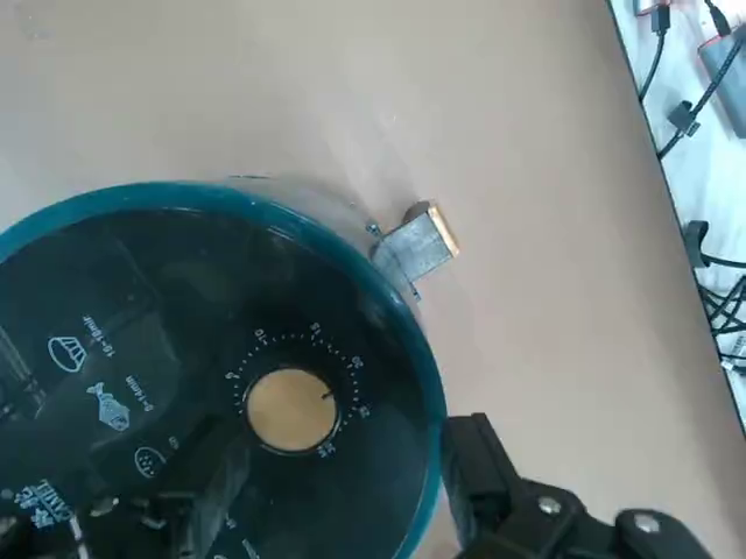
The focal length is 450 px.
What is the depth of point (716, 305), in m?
0.459
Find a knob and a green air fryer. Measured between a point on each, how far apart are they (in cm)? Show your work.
Knob: at (289, 410), depth ≈ 15.4 cm
Green air fryer: at (223, 372), depth ≈ 17.0 cm
Offset in the image plane ≈ 3.0 cm
Depth offset = 17.0 − 15.4 = 1.6 cm
Distance = √(offset in the image plane² + depth offset²) = √(3.0² + 1.6²) = 3.4 cm
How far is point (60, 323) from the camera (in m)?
0.164
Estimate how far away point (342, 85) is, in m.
0.402
